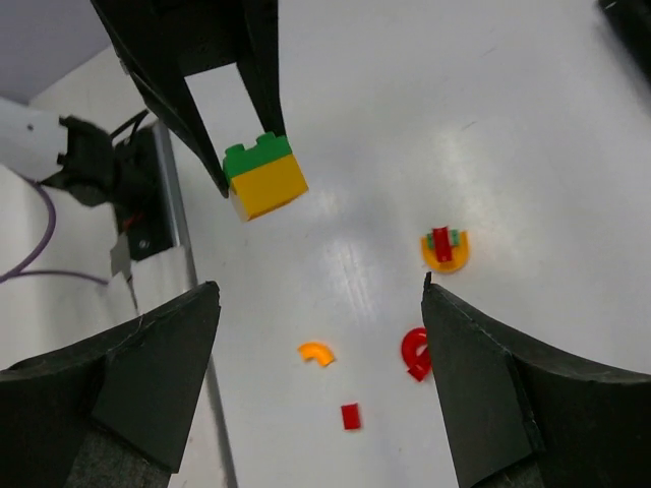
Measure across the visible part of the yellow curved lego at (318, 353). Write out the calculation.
True size: about 4.1 cm
Edge pixels: (299, 347), (334, 359)
Size in pixels = sqrt((334 - 299)^2 + (359 - 347)^2) = 37 px
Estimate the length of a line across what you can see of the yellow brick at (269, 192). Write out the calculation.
True size: about 2.1 cm
Edge pixels: (259, 166), (276, 208)
Size in pixels = sqrt((276 - 259)^2 + (208 - 166)^2) = 45 px
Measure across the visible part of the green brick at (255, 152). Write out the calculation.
True size: about 3.2 cm
Edge pixels: (224, 166), (286, 139)
Size in pixels = sqrt((286 - 224)^2 + (166 - 139)^2) = 68 px
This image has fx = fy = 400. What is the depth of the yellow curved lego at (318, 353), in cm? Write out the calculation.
Depth = focal length * true size / size in pixels = 400 * 4.1 / 37 = 44.3 cm
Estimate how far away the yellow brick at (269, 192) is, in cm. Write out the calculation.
Depth = focal length * true size / size in pixels = 400 * 2.1 / 45 = 18.7 cm
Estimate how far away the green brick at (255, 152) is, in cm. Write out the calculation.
Depth = focal length * true size / size in pixels = 400 * 3.2 / 68 = 18.8 cm
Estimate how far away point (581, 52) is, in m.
0.404
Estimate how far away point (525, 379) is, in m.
0.068
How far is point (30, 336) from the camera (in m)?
0.628
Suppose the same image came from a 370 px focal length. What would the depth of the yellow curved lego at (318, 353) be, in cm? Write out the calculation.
Depth = focal length * true size / size in pixels = 370 * 4.1 / 37 = 41.0 cm
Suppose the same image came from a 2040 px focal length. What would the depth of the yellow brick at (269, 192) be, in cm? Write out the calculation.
Depth = focal length * true size / size in pixels = 2040 * 2.1 / 45 = 95.2 cm
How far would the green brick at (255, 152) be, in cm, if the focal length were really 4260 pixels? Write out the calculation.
Depth = focal length * true size / size in pixels = 4260 * 3.2 / 68 = 200.5 cm
